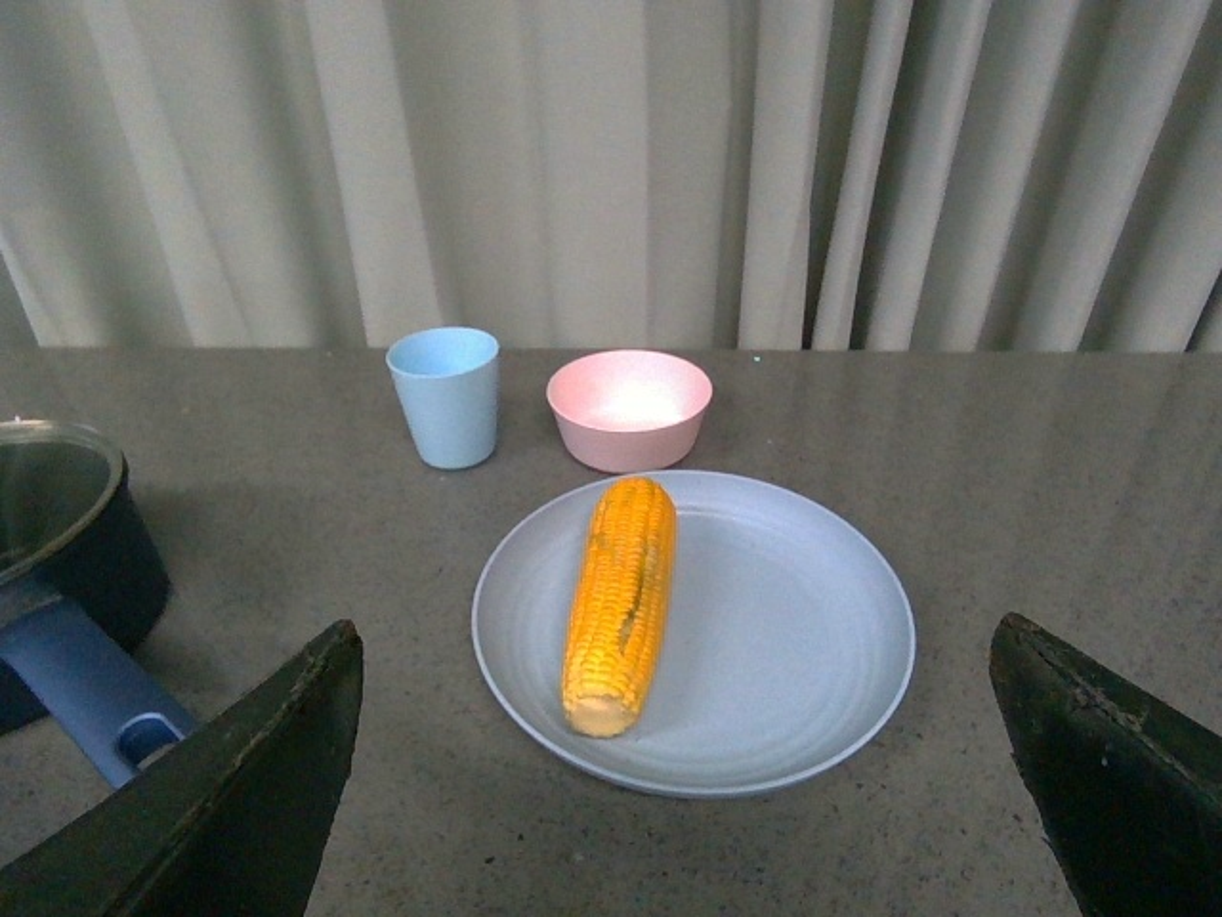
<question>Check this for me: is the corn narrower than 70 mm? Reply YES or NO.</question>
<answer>YES</answer>
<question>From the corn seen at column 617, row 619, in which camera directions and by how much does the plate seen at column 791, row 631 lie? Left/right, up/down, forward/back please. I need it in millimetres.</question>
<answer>94 mm to the right, 16 mm down, 50 mm forward</answer>
